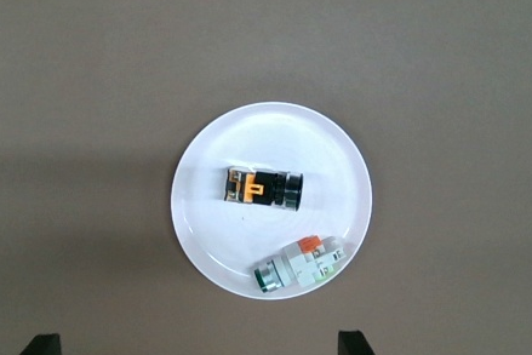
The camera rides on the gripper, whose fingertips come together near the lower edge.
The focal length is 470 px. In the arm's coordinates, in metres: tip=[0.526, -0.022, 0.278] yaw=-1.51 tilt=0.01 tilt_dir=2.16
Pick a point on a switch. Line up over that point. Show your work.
Switch: pixel (264, 189)
Where the gripper would land: (218, 197)
Gap right in the picture ≈ 0.042 m
Gap up in the picture ≈ 0.013 m
Picture right, in the arm's axes = (cos(yaw), sin(yaw)) = (cos(-1.51), sin(-1.51)) = (0.061, -0.998)
Picture up, in the arm's axes = (-sin(yaw), cos(yaw)) = (0.998, 0.061)
Move = gap right · picture right + gap up · picture up = 0.042 · (0.061, -0.998) + 0.013 · (0.998, 0.061) = (0.016, -0.041) m
New position = tip + move = (0.526, -0.022) + (0.016, -0.041) = (0.542, -0.063) m
Distance to move = √(0.016² + (-0.041)²) = 0.044 m
Lined up before moving (within 0.02 m)? 0.044 ≥ 0.02, so no
